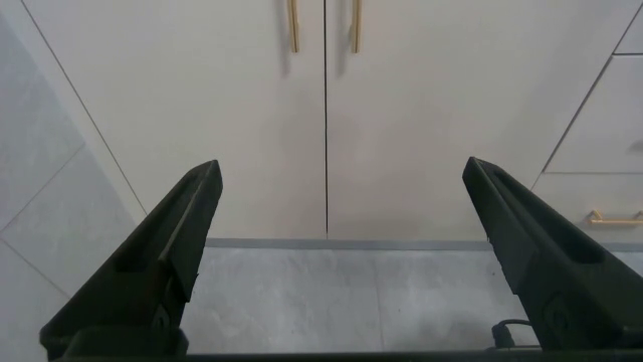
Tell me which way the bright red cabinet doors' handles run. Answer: The cabinet doors are off-white rather than red, and their handles run vertically.
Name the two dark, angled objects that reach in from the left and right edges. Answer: They are the fingers of the gripper.
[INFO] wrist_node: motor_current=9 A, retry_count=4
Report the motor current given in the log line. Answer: The motor current is 9 A.
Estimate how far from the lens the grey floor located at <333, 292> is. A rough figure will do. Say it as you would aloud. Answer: eighty-one centimetres
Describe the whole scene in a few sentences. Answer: Two pale cabinet doors with slim gold-coloured handles stand above a grey tiled floor, with drawers beside them on the right. Two dark gripper fingers reach in from the lower left and lower right. A small black object with a cord-like loop lies on the floor near the right finger.
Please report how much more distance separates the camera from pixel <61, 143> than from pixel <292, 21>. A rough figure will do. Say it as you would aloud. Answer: thirteen centimetres
